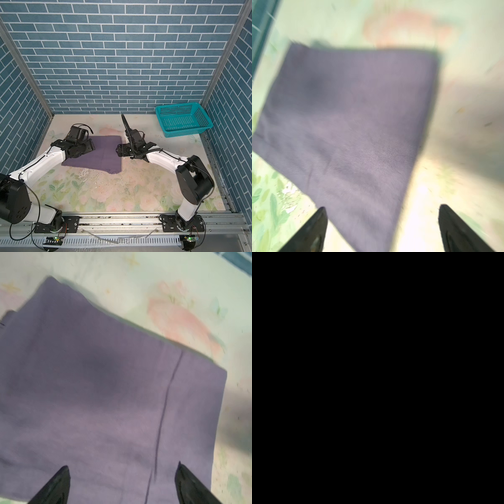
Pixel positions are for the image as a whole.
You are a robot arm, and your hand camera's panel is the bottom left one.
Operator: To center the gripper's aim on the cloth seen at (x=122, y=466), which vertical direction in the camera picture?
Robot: down
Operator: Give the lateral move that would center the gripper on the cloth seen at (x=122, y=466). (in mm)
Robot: 3 mm to the left
